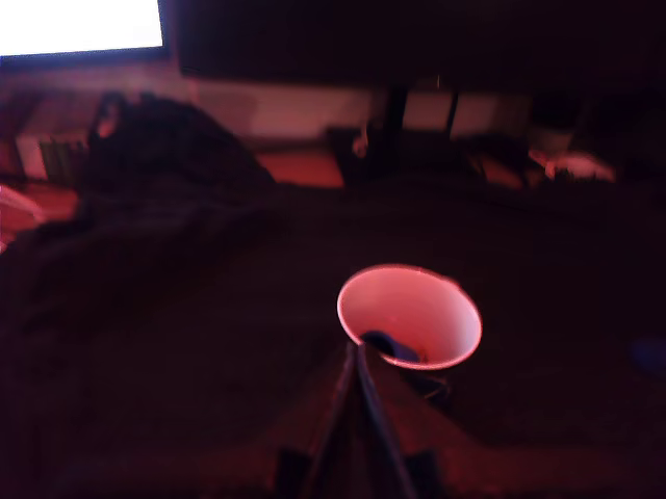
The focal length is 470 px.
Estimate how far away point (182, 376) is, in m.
0.309
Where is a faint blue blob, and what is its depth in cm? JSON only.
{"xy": [646, 357], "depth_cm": 36.0}
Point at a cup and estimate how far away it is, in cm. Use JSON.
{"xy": [459, 300], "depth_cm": 28.5}
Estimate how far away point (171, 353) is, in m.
0.323
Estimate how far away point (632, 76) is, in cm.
57.6
